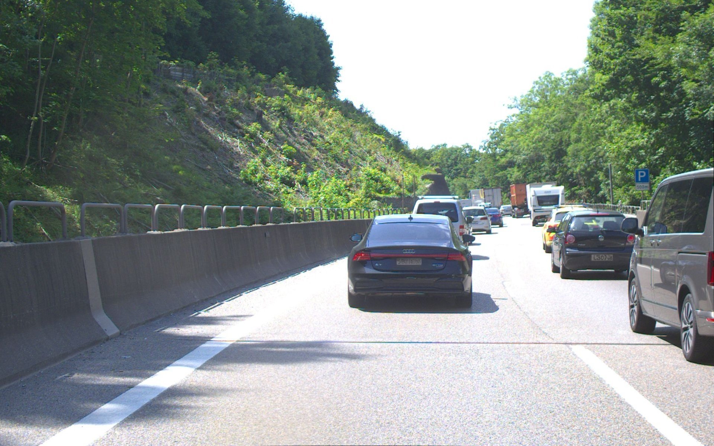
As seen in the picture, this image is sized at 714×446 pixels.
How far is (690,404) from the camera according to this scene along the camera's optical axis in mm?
10037

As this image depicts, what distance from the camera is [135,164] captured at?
63.4 metres

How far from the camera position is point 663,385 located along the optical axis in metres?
11.0

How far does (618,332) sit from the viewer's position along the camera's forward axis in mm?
15590

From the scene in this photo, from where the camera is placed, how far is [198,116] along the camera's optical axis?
6993 centimetres

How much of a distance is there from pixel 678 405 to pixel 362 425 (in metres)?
2.63

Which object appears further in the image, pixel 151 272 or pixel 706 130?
pixel 706 130

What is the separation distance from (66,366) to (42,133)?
47.6 meters

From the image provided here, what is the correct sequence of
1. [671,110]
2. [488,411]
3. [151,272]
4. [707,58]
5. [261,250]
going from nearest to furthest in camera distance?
[488,411]
[151,272]
[261,250]
[707,58]
[671,110]

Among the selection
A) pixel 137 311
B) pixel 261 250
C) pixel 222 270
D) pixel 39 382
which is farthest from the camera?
pixel 261 250

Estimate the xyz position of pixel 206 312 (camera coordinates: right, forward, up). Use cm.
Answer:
(-212, 1830, -133)

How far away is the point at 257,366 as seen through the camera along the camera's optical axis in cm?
1219

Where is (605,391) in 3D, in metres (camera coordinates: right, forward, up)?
(2.10, 10.67, -1.44)

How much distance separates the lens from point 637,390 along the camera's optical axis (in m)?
10.6

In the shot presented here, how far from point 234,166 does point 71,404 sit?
63.5 meters

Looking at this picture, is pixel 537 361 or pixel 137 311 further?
pixel 137 311

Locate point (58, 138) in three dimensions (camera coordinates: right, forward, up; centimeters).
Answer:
(-1433, 6172, 384)

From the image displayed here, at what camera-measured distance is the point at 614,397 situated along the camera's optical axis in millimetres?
10342

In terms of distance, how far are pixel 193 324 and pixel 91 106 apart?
50.0 m

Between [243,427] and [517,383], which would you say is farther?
[517,383]

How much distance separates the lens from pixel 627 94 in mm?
70569

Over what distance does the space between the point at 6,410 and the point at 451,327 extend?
25.9 ft

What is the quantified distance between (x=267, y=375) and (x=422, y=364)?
1.68m
